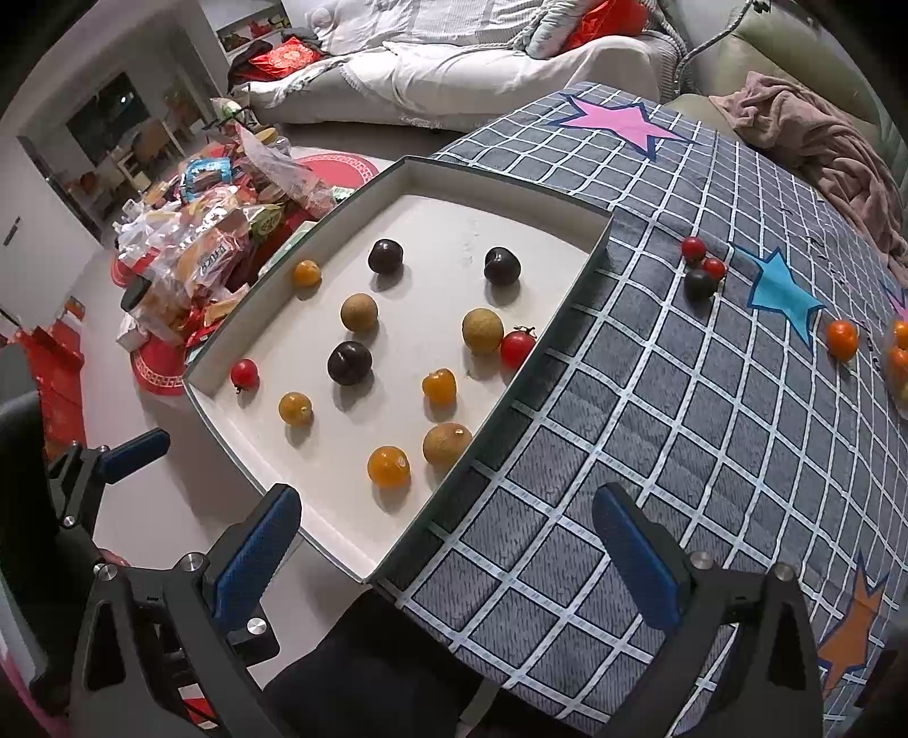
[request] Up or down in the image: which way must the brown fruit at 483,331 move to reach the grey grid-checked woven cloth at 528,603?
[reply] down
[request] Camera-relative depth: does the grey grid-checked woven cloth at 528,603 move closer or farther to get to the tray at 446,213?
[reply] farther
[request] Does the tray at 446,213 need to move down or up in the image so that it reaches the brown fruit at 483,331?
[reply] down
[request] Would the brown fruit at 483,331 turn out too wide for fingers spreading to 14 mm? Write 1 for yes and 0 for no.
[reply] 1
